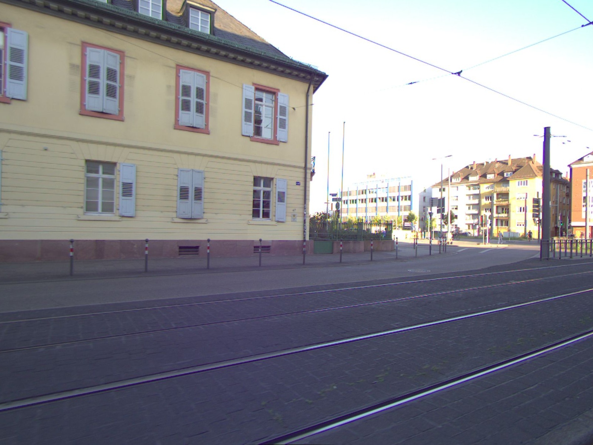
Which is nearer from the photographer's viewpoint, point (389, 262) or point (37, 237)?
point (37, 237)

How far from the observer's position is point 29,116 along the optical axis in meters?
12.8

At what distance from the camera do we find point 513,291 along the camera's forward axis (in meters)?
8.05

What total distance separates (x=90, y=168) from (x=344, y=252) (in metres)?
12.1

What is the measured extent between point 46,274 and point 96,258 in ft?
12.1

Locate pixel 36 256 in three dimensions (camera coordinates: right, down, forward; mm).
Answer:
(-9240, 1173, 12856)

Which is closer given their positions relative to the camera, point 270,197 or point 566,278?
point 566,278

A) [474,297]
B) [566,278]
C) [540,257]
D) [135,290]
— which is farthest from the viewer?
[540,257]

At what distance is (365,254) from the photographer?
18311mm

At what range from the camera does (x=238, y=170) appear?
1685 cm

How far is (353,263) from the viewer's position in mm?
14874

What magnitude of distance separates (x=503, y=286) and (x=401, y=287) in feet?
8.24

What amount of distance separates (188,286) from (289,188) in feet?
34.0

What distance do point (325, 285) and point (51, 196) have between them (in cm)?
1079

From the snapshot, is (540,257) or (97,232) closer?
(97,232)

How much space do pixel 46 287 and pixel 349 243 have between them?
49.0ft

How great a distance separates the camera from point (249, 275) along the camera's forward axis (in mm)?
10740

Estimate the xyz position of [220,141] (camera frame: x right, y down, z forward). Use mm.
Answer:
(-3434, -3517, 16408)

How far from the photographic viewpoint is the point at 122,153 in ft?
47.0

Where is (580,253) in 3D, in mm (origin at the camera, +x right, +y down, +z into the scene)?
(15912, 1646, 20591)

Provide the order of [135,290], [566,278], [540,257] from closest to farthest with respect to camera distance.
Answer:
1. [135,290]
2. [566,278]
3. [540,257]

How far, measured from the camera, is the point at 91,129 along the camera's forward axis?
1374cm

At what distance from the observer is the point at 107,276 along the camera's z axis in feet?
33.4
